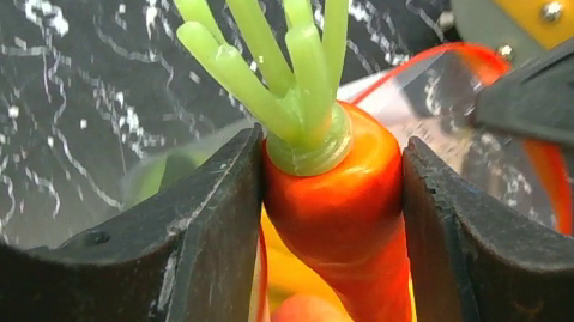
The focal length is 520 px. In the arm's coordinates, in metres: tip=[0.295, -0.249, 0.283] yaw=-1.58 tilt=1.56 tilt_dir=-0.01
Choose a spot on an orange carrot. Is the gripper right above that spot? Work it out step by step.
Orange carrot: at (332, 208)
Spot straight below the gripper: (332, 150)
Error right in the image ≈ -0.004 m
Error up in the image ≈ -0.023 m
Image right, in the arm's axes = (cos(yaw), sin(yaw)) = (cos(-1.58), sin(-1.58)) = (-0.009, -1.000)
Image up, in the arm's axes = (-sin(yaw), cos(yaw)) = (1.000, -0.009)
Move = error right × image right + error up × image up = -0.004 × (-0.009, -1.000) + (-0.023) × (1.000, -0.009) = (-0.023, 0.004) m
Target = tip + move = (0.295, -0.249) + (-0.023, 0.004) = (0.272, -0.245) m
Distance to move = √((-0.023)² + 0.004²) = 0.023 m
Lined up (within 0.02 m)? 0.023 ≥ 0.02, so no
